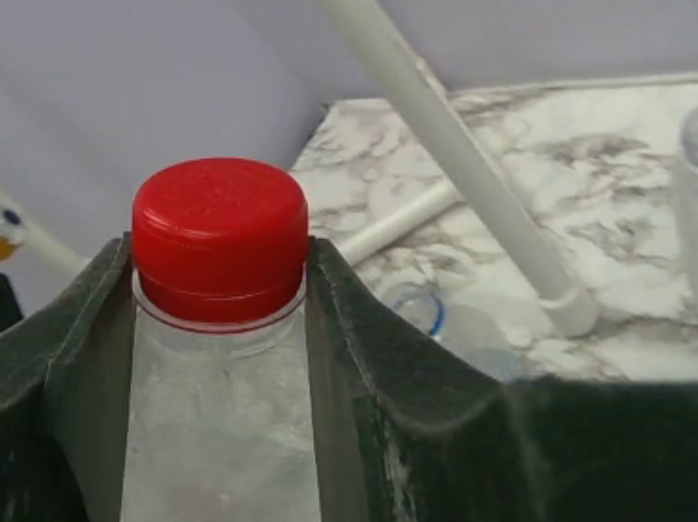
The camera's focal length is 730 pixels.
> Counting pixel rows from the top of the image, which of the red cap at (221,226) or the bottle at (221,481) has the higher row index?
The bottle
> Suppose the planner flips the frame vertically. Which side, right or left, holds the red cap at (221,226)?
Left
